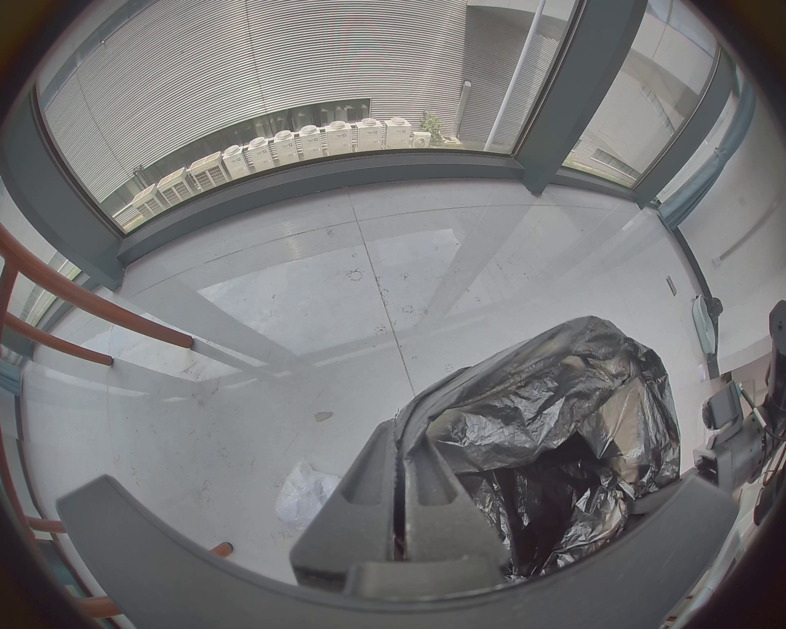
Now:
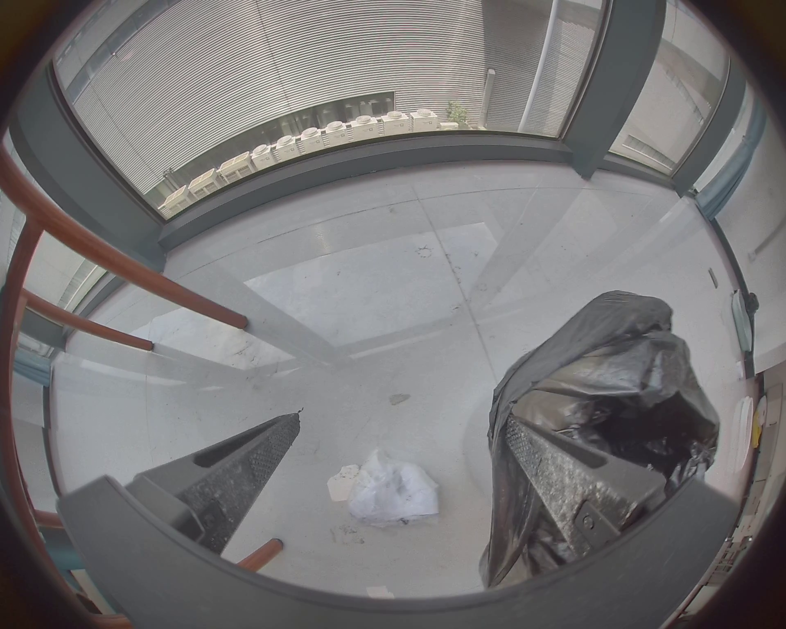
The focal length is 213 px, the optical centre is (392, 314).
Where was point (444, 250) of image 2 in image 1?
[375, 273]
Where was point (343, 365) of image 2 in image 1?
[274, 383]
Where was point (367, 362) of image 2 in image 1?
[296, 381]
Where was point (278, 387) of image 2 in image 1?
[219, 402]
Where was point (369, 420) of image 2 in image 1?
[297, 434]
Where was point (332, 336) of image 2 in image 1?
[266, 356]
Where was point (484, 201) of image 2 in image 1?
[423, 221]
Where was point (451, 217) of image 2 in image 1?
[387, 239]
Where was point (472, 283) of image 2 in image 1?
[400, 305]
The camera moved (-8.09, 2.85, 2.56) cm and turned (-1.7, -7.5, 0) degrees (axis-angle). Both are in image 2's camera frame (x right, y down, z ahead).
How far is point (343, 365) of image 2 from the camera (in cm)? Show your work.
Match in image 1: (274, 383)
Lens distortion: too large to triangulate
Estimated depth ≈ 34.0 cm
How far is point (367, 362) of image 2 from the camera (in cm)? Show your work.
Match in image 1: (296, 381)
Lens distortion: too large to triangulate
Estimated depth ≈ 34.0 cm
